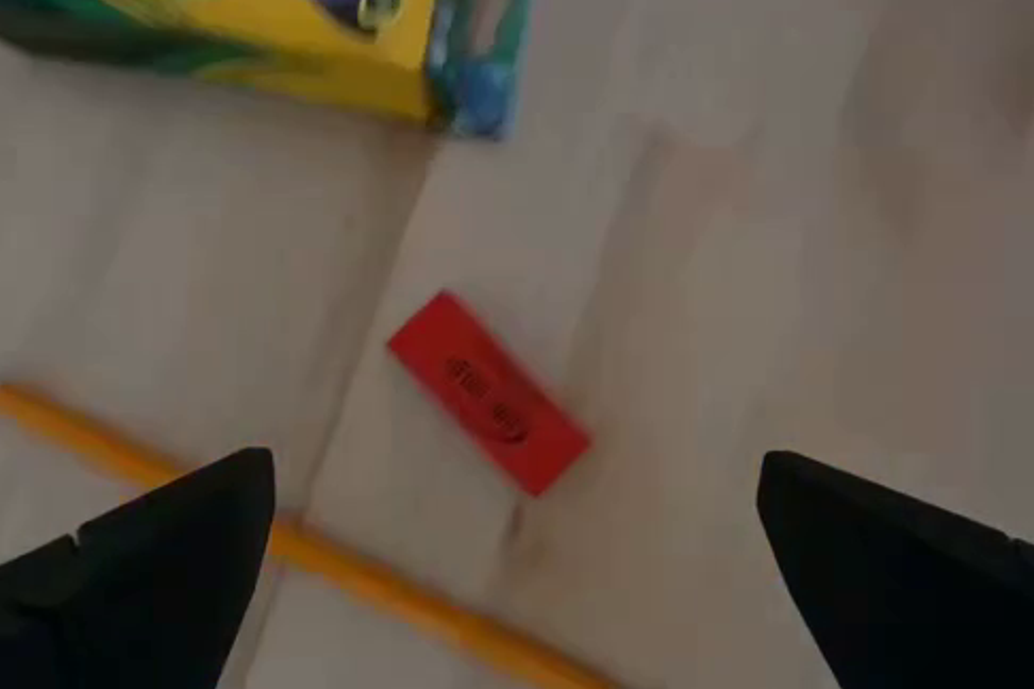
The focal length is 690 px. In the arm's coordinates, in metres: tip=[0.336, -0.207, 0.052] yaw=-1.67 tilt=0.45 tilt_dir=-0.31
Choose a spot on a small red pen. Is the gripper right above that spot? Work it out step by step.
Small red pen: pixel (488, 422)
Going straight down, the gripper lands at: (489, 468)
Offset right in the picture ≈ 0.000 m
Offset up in the picture ≈ 0.010 m
Picture right, in the arm's axes = (cos(yaw), sin(yaw)) = (cos(-1.67), sin(-1.67)) = (-0.099, -0.995)
Picture up, in the arm's axes = (-sin(yaw), cos(yaw)) = (0.995, -0.099)
Move = offset right × picture right + offset up × picture up = 0.000 × (-0.099, -0.995) + 0.010 × (0.995, -0.099) = (0.010, -0.001) m
Target = tip + move = (0.336, -0.207) + (0.010, -0.001) = (0.346, -0.208) m
Distance to move = √(0.010² + (-0.001)²) = 0.010 m
Lined up (within 0.02 m)? 0.010 < 0.02, so yes
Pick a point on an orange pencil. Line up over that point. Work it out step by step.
Orange pencil: pixel (311, 556)
Going straight down, the gripper lands at: (489, 468)
Offset right in the picture ≈ -0.040 m
Offset up in the picture ≈ -0.020 m
Picture right, in the arm's axes = (cos(yaw), sin(yaw)) = (cos(-1.67), sin(-1.67)) = (-0.099, -0.995)
Picture up, in the arm's axes = (-sin(yaw), cos(yaw)) = (0.995, -0.099)
Move = offset right × picture right + offset up × picture up = -0.040 × (-0.099, -0.995) + (-0.020) × (0.995, -0.099) = (-0.016, 0.042) m
Target = tip + move = (0.336, -0.207) + (-0.016, 0.042) = (0.320, -0.165) m
Distance to move = √((-0.016)² + 0.042²) = 0.045 m
Lined up before moving (within 0.02 m)? 0.045 ≥ 0.02, so no
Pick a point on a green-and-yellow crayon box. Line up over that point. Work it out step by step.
Green-and-yellow crayon box: pixel (239, 26)
Going straight down, the gripper lands at: (489, 468)
Offset right in the picture ≈ -0.053 m
Offset up in the picture ≈ 0.089 m
Picture right, in the arm's axes = (cos(yaw), sin(yaw)) = (cos(-1.67), sin(-1.67)) = (-0.099, -0.995)
Picture up, in the arm's axes = (-sin(yaw), cos(yaw)) = (0.995, -0.099)
Move = offset right × picture right + offset up × picture up = -0.053 × (-0.099, -0.995) + 0.089 × (0.995, -0.099) = (0.094, 0.044) m
Target = tip + move = (0.336, -0.207) + (0.094, 0.044) = (0.430, -0.163) m
Distance to move = √(0.094² + 0.044²) = 0.104 m
Lined up before moving (within 0.02 m)? 0.104 ≥ 0.02, so no
